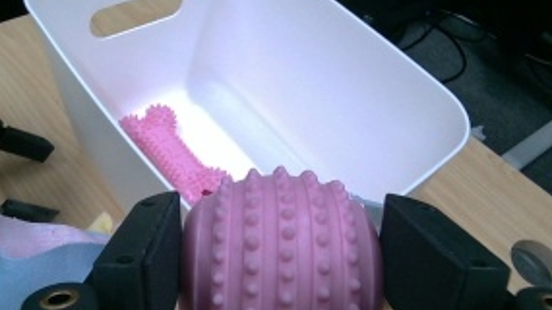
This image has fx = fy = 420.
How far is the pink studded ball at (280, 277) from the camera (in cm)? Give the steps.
Actual size ≈ 4.6 cm
Edges: (181, 283), (382, 271)
Apparent size = √((382 − 181)² + (283 − 271)²) = 201 px
Depth = focal length × actual size / apparent size = 420 × 4.6 / 201 = 9.6 cm
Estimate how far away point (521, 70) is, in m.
1.670
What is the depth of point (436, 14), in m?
1.792
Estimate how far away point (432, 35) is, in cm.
172.2
